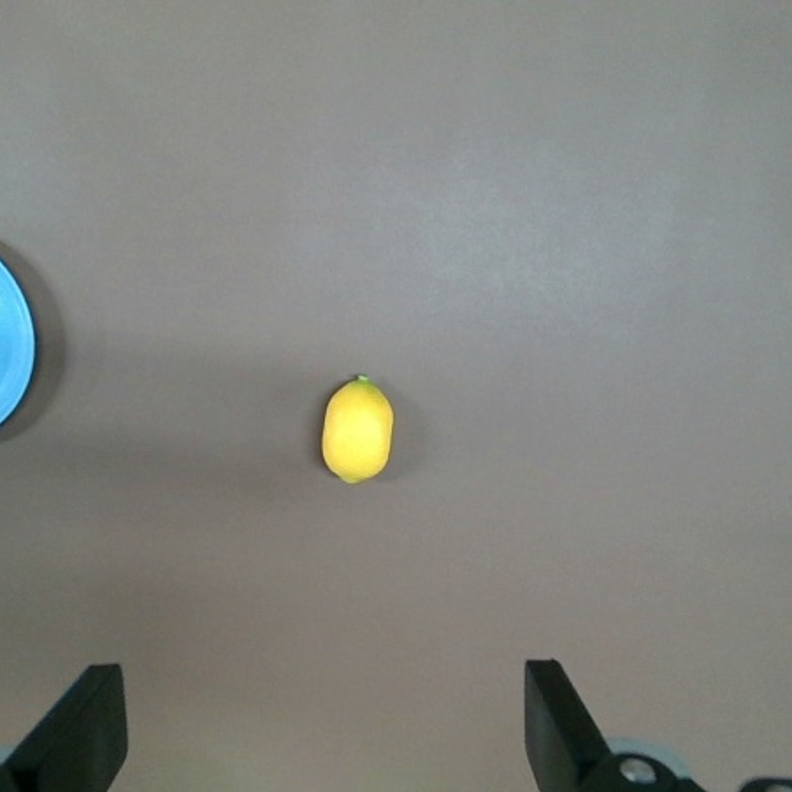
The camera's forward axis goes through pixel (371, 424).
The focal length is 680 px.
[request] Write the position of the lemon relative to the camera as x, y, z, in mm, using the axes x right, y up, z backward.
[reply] (-12, 6, -564)
